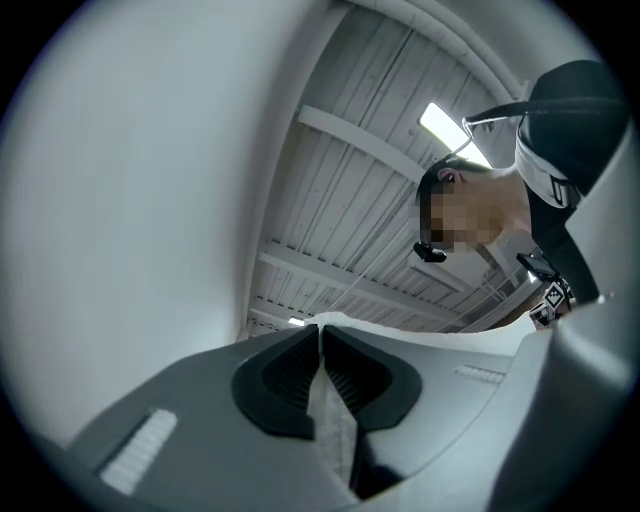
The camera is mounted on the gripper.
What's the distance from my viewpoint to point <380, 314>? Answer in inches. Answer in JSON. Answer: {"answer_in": 126.4}
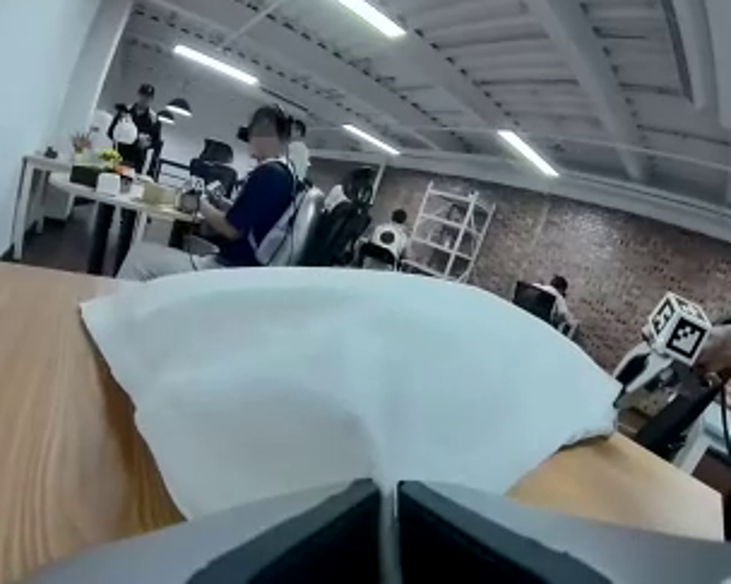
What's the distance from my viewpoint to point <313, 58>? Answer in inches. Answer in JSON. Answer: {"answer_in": 171.1}
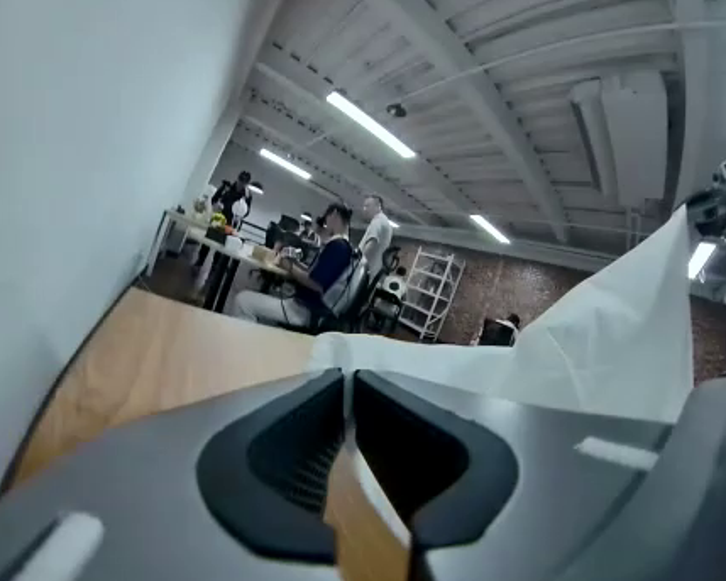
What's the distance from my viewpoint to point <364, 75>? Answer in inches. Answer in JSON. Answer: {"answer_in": 89.7}
